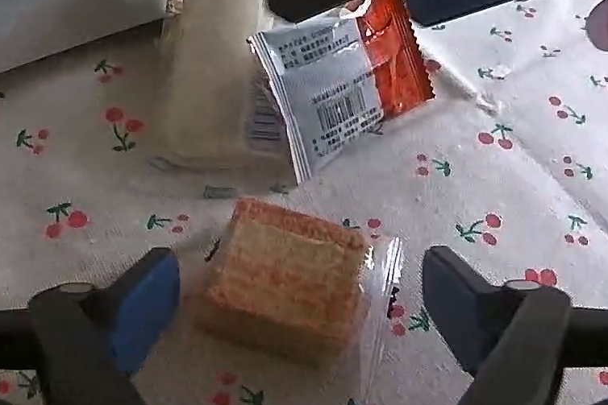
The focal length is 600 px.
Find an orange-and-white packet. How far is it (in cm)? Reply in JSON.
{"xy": [347, 78], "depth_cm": 20.3}
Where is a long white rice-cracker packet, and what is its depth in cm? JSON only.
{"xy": [218, 47], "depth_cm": 18.7}
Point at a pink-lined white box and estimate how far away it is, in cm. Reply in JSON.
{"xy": [0, 6], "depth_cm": 18.1}
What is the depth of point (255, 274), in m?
0.141
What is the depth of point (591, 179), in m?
0.214
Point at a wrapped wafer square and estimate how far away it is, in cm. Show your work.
Pixel: (277, 281)
Edges: (210, 259), (358, 305)
Size in pixels = sqrt((358 - 210)^2 + (305 - 259)^2) = 155 px
Real size ≈ 3.8 cm
Distance = focal length * real size / size in pixels = 600 * 3.8 / 155 = 14.7 cm
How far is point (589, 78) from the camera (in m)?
0.259
